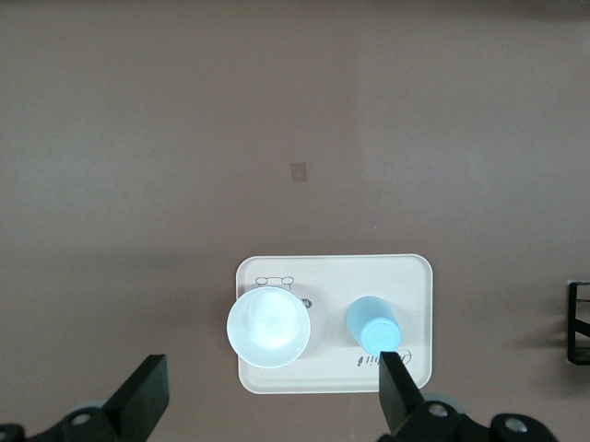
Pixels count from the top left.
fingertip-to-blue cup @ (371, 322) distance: 34.3 centimeters
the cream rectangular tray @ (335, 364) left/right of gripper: right
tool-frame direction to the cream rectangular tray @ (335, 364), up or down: down
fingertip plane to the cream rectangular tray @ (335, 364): 39.0 centimeters
